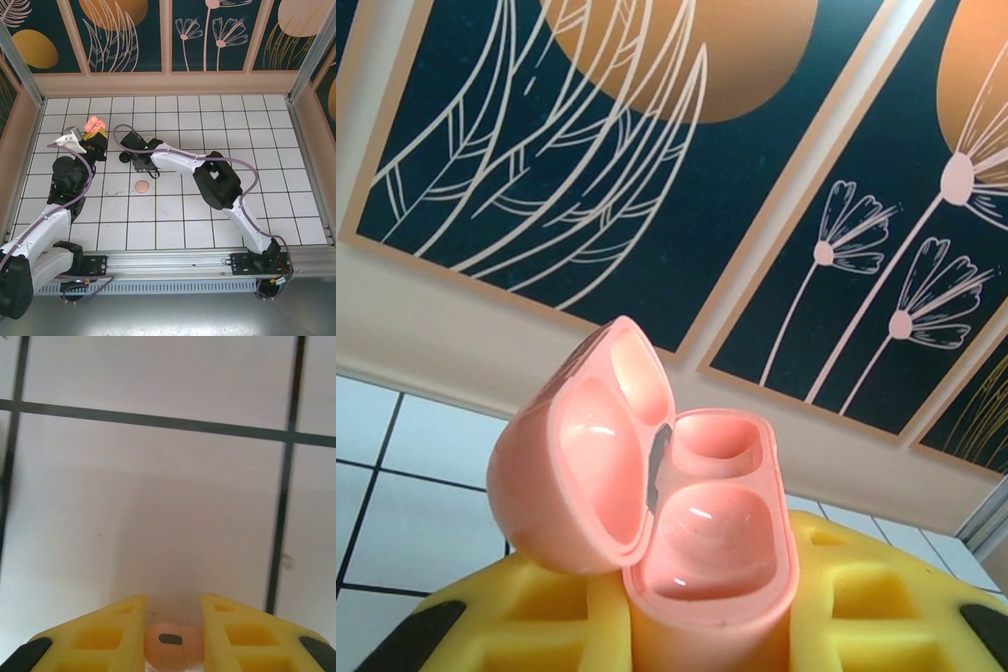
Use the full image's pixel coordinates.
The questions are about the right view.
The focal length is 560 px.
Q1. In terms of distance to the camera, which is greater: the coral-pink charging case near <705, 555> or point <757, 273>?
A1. Point <757, 273>

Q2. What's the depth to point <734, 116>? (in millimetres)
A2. 484 millimetres

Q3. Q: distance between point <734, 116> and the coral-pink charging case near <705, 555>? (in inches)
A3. 18.5 inches

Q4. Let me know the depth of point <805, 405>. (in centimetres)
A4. 66.4 centimetres

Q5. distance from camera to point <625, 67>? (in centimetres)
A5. 45.0 centimetres

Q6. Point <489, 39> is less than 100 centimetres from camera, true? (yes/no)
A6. Yes

